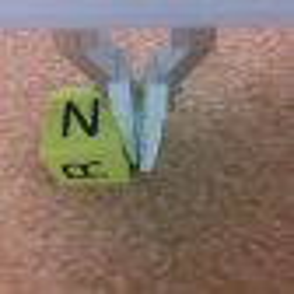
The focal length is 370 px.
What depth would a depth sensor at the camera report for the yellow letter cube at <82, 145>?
It's roughly 8.8 inches from the lens.
